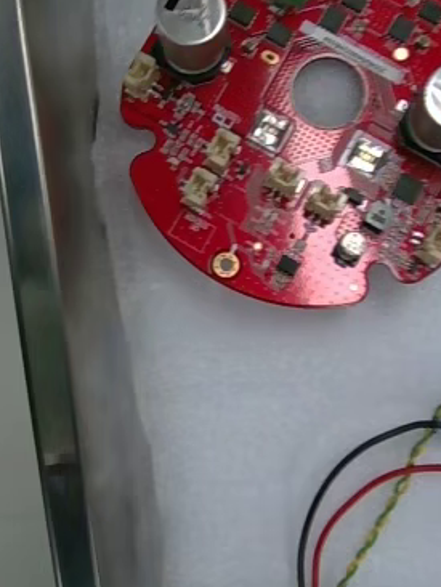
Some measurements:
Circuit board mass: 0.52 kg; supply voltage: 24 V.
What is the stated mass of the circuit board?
The stated mass of the circuit board is 0.52 kg.
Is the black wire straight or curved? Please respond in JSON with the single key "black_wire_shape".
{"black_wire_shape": "curved"}
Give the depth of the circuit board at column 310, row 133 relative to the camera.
Seen from the camera, the circuit board at column 310, row 133 lies at a depth of 0.159 m.
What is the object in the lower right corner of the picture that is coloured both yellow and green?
A twisted pair of wires
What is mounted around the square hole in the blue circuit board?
The circuit board is red rather than blue, and its large hole is round, with various electronic components mounted around it.
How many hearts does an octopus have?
An octopus has three hearts.
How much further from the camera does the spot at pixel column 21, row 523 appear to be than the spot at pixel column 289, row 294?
The difference in camera distance, the spot at pixel column 21, row 523 minus the spot at pixel column 289, row 294, is 0.025 m.
